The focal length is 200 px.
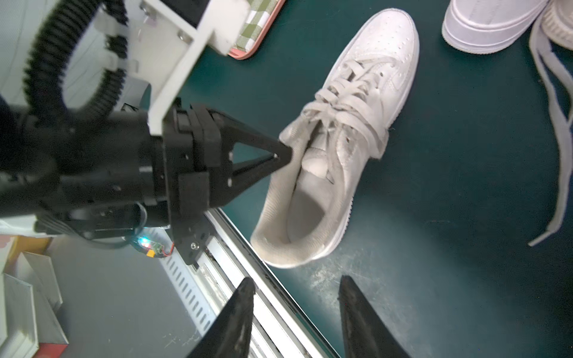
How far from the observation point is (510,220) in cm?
19.0

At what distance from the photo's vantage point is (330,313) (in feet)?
0.776

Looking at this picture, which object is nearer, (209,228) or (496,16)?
(496,16)

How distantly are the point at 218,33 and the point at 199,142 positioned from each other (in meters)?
0.059

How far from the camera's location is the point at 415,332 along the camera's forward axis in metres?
0.203

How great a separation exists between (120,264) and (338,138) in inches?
18.78

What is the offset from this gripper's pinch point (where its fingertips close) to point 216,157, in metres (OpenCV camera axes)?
(-0.044, -0.062, 0.026)

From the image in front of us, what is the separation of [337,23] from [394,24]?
4.71 inches

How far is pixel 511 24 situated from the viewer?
182mm

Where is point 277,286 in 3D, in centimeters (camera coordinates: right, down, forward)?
(-1.5, 13.6, 26.7)

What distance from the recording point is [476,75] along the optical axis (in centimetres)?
21.9

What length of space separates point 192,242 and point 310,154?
0.250 meters

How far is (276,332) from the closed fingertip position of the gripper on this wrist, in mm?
207

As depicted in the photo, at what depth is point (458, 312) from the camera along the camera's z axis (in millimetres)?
193

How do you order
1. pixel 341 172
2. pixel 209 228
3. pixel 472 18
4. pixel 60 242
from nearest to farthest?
1. pixel 341 172
2. pixel 472 18
3. pixel 209 228
4. pixel 60 242

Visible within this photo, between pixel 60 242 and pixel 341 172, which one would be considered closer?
pixel 341 172

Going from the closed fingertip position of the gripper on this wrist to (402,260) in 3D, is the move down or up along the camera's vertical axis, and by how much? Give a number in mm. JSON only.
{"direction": "down", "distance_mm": 34}

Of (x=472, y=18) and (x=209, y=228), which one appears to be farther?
(x=209, y=228)

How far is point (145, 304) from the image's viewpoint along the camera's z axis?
1.153 ft

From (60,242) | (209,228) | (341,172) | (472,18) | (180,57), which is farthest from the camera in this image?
(60,242)

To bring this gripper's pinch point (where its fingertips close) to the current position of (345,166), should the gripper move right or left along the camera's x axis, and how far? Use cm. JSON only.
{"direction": "right", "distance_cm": 4.4}

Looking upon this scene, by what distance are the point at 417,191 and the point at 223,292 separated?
0.287 m

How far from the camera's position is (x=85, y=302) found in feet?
1.368

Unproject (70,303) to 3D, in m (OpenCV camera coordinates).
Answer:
(-0.476, 0.257, 0.436)

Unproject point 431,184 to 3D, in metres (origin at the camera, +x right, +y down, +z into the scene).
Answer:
(0.155, 0.008, 0.219)

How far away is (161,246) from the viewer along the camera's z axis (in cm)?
34.5

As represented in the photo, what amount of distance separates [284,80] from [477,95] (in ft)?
0.785
